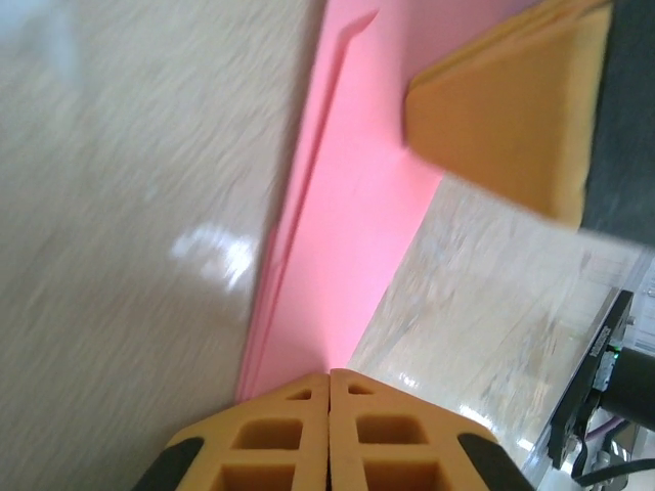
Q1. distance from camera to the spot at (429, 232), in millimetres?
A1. 112 millimetres

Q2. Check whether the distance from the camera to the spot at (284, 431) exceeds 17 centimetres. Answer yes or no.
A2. no

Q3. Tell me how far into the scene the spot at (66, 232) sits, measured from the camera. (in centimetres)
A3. 5.0 centimetres

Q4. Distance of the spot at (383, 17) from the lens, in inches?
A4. 3.1 inches

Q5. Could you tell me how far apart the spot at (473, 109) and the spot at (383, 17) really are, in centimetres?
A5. 2.6 centimetres

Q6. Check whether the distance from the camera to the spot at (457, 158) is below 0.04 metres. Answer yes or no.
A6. no

